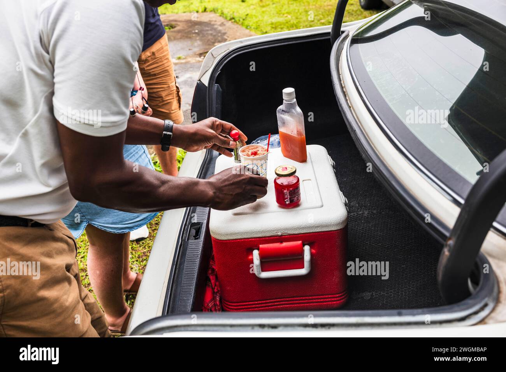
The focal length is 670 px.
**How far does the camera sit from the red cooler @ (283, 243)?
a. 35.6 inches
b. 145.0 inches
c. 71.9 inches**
c.

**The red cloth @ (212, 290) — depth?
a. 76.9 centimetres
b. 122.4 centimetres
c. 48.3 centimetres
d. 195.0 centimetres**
d.

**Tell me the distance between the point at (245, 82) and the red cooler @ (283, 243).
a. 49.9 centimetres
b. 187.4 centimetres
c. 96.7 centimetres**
c.

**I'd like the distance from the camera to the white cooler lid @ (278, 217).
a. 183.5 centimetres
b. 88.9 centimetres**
a.

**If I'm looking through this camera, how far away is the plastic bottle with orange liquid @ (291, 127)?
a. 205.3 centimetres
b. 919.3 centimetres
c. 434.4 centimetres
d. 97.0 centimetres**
a.

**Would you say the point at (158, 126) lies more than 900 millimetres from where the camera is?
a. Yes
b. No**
a.

